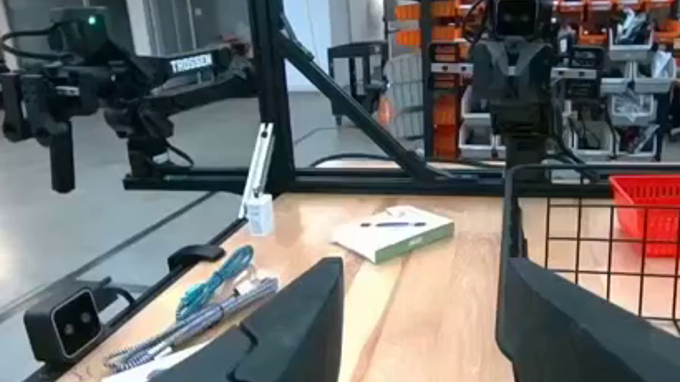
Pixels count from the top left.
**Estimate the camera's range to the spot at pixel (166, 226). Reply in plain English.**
Maybe 10.8 ft.

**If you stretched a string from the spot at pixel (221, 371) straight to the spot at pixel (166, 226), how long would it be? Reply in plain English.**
I'd say 11.1 ft.

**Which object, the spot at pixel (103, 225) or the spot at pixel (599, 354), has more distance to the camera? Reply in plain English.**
The spot at pixel (103, 225), it's more distant.

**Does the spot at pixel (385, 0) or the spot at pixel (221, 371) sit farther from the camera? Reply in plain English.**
The more distant is the spot at pixel (385, 0).

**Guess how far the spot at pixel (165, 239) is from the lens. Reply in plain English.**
About 10.1 ft.

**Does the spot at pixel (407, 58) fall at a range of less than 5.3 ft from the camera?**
No.

